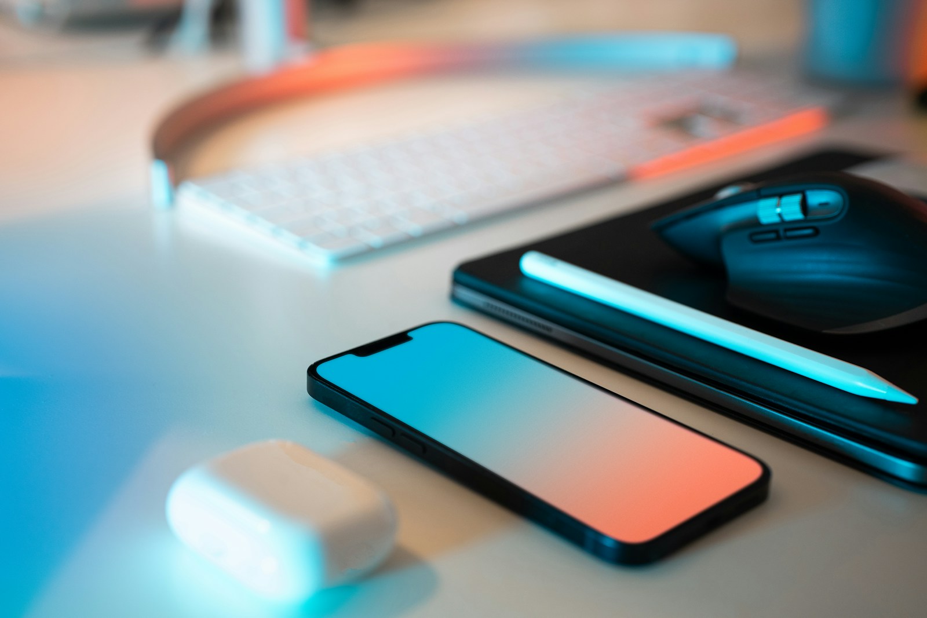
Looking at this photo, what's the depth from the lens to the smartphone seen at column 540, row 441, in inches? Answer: 16.6 inches
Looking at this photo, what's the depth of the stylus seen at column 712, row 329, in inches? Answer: 18.3 inches
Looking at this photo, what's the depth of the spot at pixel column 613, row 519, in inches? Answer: 15.6 inches
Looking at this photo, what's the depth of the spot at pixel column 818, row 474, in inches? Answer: 16.8 inches
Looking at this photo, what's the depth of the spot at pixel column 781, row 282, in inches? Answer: 18.8 inches
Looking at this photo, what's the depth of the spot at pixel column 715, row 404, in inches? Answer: 17.9 inches
